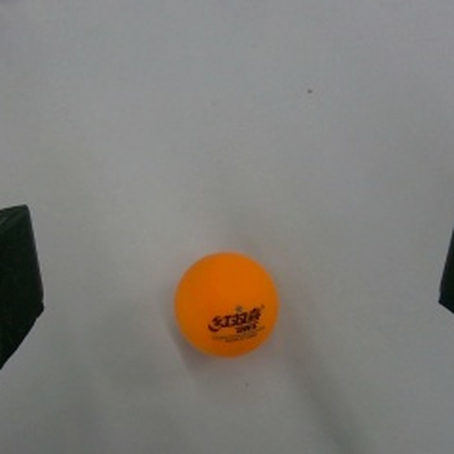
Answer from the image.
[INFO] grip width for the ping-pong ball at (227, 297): 0.038 metres
